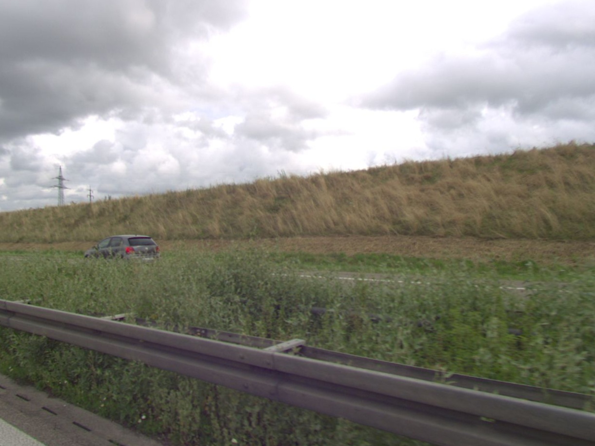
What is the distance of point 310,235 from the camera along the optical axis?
89.7 ft

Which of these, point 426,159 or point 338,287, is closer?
point 338,287

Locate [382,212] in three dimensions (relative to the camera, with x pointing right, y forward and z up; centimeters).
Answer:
(443, 2605, 52)

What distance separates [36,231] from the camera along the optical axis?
173ft

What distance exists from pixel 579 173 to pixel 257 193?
20.2 meters

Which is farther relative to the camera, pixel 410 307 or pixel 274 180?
pixel 274 180

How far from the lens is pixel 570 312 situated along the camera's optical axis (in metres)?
3.40

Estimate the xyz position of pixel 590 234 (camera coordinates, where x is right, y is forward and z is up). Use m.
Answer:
(11.09, 19.25, -0.43)

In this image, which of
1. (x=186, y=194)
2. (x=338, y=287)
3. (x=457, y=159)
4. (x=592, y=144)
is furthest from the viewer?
(x=186, y=194)

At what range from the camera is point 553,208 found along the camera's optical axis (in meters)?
21.3

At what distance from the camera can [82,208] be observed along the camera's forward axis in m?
53.1

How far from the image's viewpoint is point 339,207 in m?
28.8

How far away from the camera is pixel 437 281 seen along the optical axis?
457cm

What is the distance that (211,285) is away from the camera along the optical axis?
583 cm

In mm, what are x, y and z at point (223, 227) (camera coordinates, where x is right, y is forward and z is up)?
(-5087, 32980, -295)

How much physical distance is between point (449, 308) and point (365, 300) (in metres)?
0.82

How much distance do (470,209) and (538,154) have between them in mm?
4935

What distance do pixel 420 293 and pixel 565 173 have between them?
21808 millimetres

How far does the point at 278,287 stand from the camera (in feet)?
16.7

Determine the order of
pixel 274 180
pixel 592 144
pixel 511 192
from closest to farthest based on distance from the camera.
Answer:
pixel 511 192 < pixel 592 144 < pixel 274 180

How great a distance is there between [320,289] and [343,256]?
63.3 feet

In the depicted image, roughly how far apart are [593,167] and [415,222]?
8034mm

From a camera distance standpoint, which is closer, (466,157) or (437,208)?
(437,208)
